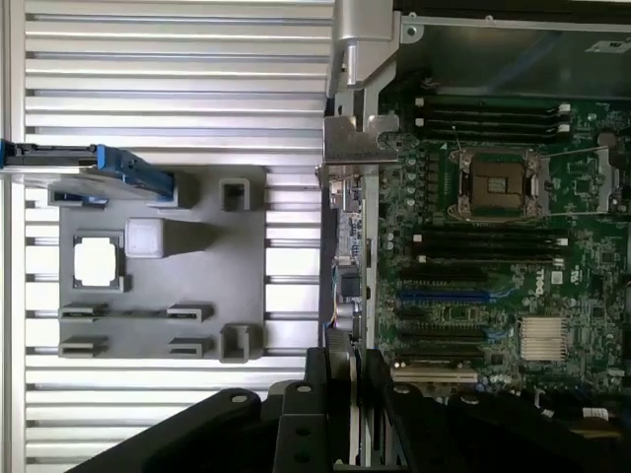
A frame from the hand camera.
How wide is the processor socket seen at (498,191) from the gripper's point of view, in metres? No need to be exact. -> 0.08
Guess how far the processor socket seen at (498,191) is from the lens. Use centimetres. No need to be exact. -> 40
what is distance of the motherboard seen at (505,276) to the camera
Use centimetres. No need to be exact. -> 40
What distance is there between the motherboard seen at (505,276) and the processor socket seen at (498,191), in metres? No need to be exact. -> 0.09
